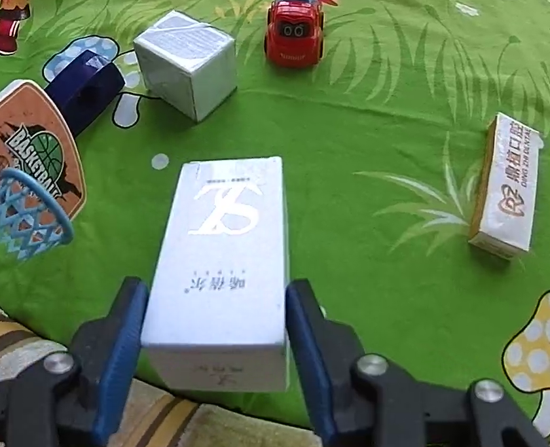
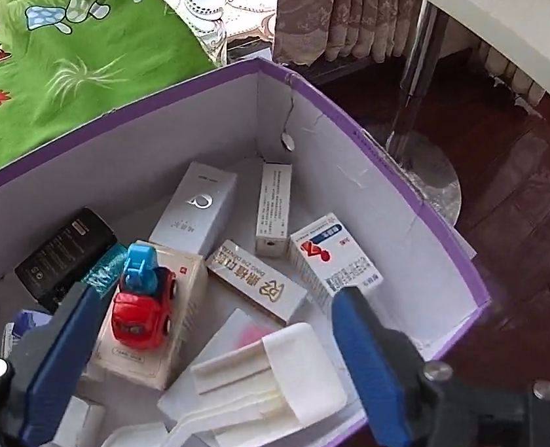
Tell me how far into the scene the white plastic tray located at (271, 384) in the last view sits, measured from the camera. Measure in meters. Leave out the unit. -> 0.235
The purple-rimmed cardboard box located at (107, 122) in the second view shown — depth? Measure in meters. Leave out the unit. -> 0.256
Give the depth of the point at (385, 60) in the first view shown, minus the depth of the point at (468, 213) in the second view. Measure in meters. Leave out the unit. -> -0.777
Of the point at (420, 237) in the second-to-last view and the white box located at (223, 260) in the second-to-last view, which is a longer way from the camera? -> point at (420, 237) in the second-to-last view
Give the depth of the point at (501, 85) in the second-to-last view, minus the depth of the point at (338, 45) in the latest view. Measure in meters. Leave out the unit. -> -0.801
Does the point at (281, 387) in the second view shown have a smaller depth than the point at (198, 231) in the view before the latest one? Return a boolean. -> False
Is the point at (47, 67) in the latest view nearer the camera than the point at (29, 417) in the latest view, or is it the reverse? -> point at (29, 417) in the latest view
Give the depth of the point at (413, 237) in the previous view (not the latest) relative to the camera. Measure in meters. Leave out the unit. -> 0.190
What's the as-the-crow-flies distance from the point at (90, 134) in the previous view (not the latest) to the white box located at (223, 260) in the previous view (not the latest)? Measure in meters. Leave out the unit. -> 0.140
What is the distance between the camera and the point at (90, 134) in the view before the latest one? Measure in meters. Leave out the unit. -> 0.211
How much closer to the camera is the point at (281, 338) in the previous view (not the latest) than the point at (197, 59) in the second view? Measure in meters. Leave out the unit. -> 0.195
